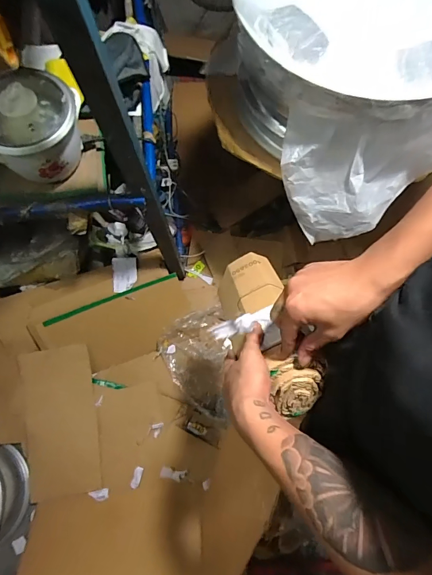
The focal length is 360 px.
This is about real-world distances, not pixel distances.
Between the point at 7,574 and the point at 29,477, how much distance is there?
324 millimetres

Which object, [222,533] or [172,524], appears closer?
[222,533]

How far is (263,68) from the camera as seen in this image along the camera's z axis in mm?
600

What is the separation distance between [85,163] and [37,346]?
840 millimetres

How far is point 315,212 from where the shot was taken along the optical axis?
719 millimetres

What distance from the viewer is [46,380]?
1.412 meters

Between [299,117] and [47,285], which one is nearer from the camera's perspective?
[299,117]

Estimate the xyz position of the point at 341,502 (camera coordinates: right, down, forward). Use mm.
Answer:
(104, 179, 296)

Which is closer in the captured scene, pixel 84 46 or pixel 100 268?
pixel 84 46

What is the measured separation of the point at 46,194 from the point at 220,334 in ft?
2.064

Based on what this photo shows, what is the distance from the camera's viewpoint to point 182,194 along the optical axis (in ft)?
4.708

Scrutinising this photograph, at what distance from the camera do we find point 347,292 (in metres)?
0.355

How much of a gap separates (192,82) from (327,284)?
1815 mm

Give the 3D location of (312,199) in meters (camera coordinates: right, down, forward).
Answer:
(0.190, -0.174, 0.715)

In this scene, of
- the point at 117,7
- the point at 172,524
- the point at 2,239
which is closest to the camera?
the point at 172,524

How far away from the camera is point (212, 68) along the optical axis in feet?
2.620

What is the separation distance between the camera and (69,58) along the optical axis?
0.473 m

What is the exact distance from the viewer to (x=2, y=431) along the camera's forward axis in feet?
4.531

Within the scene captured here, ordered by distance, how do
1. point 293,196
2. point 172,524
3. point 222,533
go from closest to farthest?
point 293,196 → point 222,533 → point 172,524

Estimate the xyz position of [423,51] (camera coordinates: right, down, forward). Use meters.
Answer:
(0.318, -0.362, 0.560)

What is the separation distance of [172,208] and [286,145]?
841mm

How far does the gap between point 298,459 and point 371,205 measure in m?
0.528

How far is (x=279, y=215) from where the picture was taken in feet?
5.103
